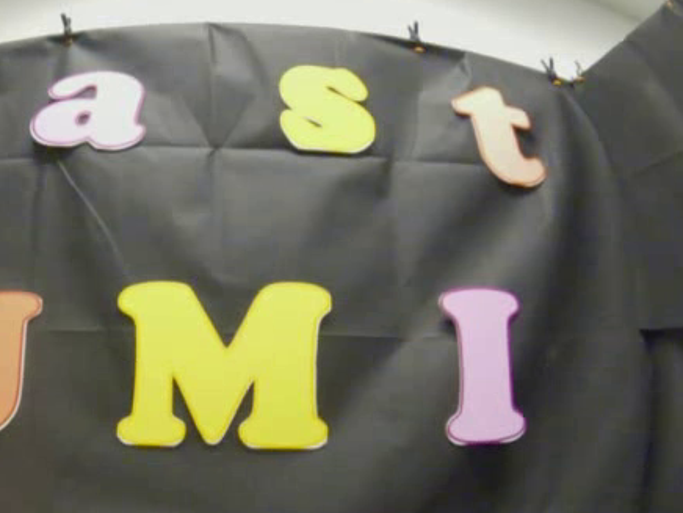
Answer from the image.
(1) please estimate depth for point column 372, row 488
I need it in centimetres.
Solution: 77.1 cm
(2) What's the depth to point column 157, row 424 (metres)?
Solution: 0.735 m
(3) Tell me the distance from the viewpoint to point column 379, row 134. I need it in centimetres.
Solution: 104.3 cm
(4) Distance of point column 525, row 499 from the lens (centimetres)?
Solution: 84.0 cm
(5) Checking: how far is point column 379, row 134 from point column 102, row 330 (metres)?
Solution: 0.714 m
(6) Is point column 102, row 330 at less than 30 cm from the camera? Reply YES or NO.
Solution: NO
